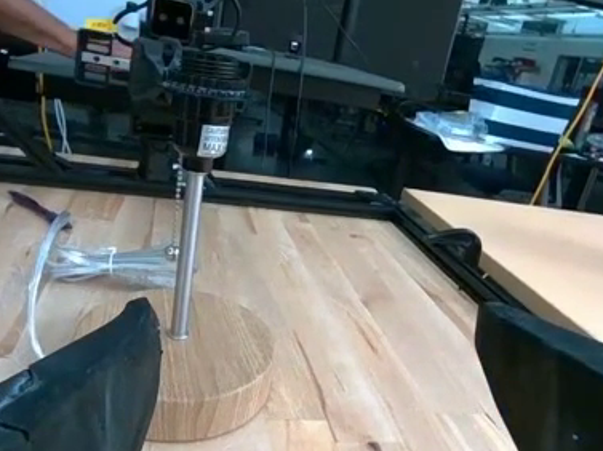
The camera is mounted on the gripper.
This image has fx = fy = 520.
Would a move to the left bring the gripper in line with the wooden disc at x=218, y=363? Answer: Yes.
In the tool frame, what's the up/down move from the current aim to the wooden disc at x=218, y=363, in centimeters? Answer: In the gripper frame, the wooden disc at x=218, y=363's up/down displacement from the approach line is 14.5 centimetres down.
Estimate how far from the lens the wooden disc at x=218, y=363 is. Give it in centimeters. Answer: The wooden disc at x=218, y=363 lies at roughly 34.4 centimetres from the camera.
